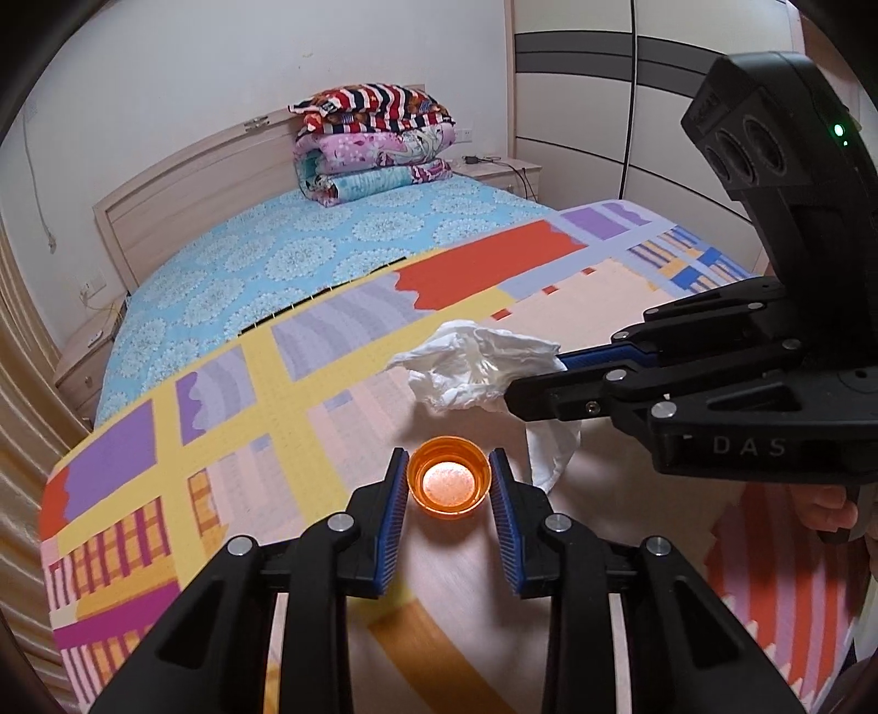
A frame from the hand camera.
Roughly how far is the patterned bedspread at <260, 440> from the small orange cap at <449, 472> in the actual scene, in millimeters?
My estimate is 114 mm.
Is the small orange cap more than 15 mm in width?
Yes.
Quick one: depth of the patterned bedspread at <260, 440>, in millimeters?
About 165 mm from the camera.
